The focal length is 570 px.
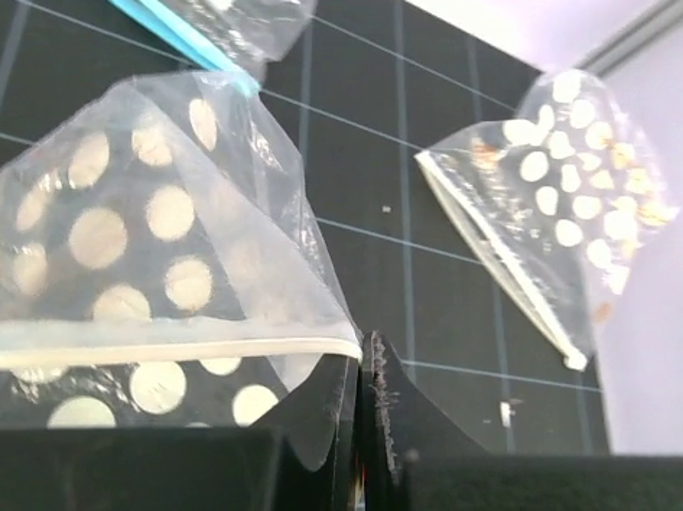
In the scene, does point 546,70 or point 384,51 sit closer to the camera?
point 384,51

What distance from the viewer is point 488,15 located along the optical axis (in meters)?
0.678

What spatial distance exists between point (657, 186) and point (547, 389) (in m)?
0.253

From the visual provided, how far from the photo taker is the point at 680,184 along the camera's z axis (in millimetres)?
600

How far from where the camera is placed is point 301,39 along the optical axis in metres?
0.528

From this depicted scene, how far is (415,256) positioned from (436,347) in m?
0.083

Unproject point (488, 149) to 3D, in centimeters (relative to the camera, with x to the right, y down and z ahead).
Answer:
(13.9, -10.0, 53.2)

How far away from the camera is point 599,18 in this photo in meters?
0.680

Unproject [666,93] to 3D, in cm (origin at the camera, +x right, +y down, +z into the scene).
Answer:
(37.7, -18.9, 64.2)

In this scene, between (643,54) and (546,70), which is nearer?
(643,54)

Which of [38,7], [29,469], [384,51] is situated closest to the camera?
[29,469]

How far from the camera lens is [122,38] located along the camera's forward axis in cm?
43.5

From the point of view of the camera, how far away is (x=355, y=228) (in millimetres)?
479

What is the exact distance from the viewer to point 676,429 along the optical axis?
1.771ft

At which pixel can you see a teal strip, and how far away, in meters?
(145, 9), 0.438 meters

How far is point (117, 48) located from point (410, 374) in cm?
33.3

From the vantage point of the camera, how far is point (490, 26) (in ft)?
2.245

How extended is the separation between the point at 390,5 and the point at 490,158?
0.214 m

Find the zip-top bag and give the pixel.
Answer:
[145, 233]
